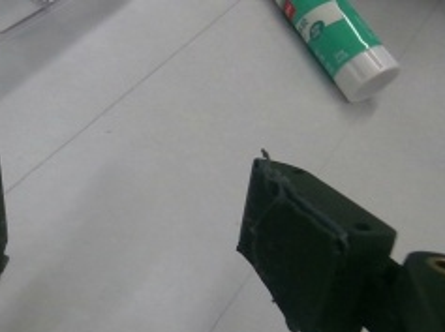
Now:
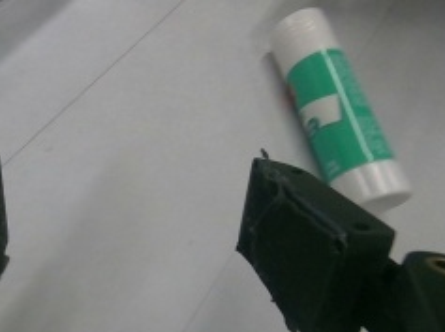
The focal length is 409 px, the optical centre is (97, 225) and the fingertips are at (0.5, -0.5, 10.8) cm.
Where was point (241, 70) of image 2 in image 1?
[284, 70]
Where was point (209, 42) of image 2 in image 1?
[254, 44]
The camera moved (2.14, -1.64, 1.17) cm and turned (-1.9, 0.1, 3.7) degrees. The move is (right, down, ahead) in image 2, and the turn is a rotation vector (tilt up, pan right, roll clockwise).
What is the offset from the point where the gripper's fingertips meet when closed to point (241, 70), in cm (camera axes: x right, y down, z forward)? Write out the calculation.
Same point in image 1: (284, 70)
Lens distortion: small
Corrected for the turn = (284, 70) rotated by (1.9, -0.1, -3.7) degrees = (275, 42)
Disparity in x = 275 - 241 = 34 px
Pixels from centre = 275 - 97 = 178 px
Depth = (focal length · move right - pixels from centre · move ahead) / disparity = (409 · 2.14 - 178 · 1.17) / 34 = (875.26 - 208.26) / 34 = 667 / 34 = 19.6 cm
Right of the camera = (x - centre x) · depth / focal length = (241 - 97) · 19.6 / 409 = 6.9 cm
Down from the camera = (y - centre y) · depth / focal length = (70 - 225) · 19.6 / 409 = -7.4 cm
Offset = (right, down, depth) - fingertips = (6.9, -7.4, 19.6) - (0.5, -0.5, 10.8) = (6.4, -6.9, 8.8) cm
Between the fingers? no
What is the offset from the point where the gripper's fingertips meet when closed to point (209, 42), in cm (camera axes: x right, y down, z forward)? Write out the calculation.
Same point in image 1: (254, 44)
Lens distortion: small
Corrected for the turn = (254, 44) rotated by (1.9, -0.1, -3.7) degrees = (243, 18)
Disparity in x = 243 - 209 = 34 px
Pixels from centre = 243 - 97 = 146 px
Depth = (focal length · move right - pixels from centre · move ahead) / disparity = (409 · 2.14 - 146 · 1.17) / 34 = (875.26 - 170.82) / 34 = 704.44 / 34 = 20.7 cm
Right of the camera = (x - centre x) · depth / focal length = (209 - 97) · 20.7 / 409 = 5.7 cm
Down from the camera = (y - centre y) · depth / focal length = (42 - 225) · 20.7 / 409 = -9.3 cm
Offset = (right, down, depth) - fingertips = (5.7, -9.3, 20.7) - (0.5, -0.5, 10.8) = (5.2, -8.8, 9.9) cm
Between the fingers? no
